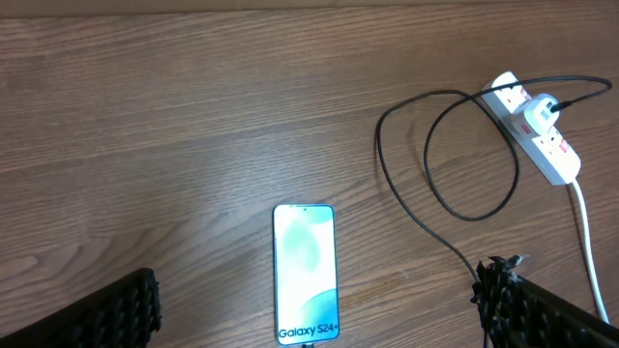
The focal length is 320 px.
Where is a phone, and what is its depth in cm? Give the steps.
Location: (304, 221)
Endpoints: (275, 275), (336, 273)
Span in the image = sqrt((336 - 275)**2 + (275 - 273)**2) = 61 px
Actual span ~ 7.4 cm
Distance from the camera = focal length * actual span / span in the image = 320 * 7.4 / 61 = 38.8 cm
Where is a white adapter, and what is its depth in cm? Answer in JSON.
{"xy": [518, 110], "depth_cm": 47.7}
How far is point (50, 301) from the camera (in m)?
0.303
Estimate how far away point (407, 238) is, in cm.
42.6
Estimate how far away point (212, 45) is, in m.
0.395
